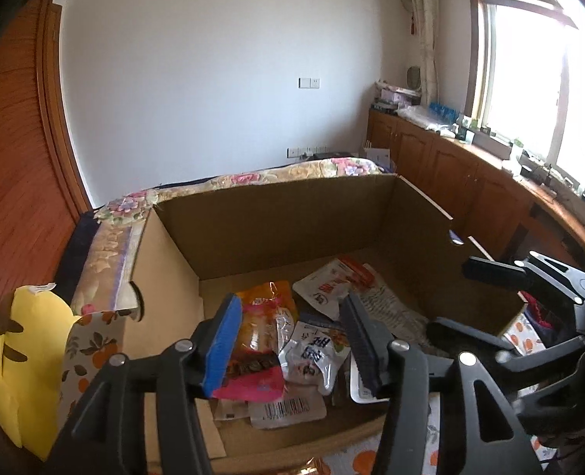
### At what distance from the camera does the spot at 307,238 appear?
About 30.7 centimetres.

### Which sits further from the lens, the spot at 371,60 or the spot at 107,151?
The spot at 371,60.

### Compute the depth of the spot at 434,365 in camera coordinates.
About 6.7 centimetres.

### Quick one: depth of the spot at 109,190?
About 152.9 centimetres.

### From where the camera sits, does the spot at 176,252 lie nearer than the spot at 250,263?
Yes.

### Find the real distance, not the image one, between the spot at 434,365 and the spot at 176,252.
About 25.1 centimetres.

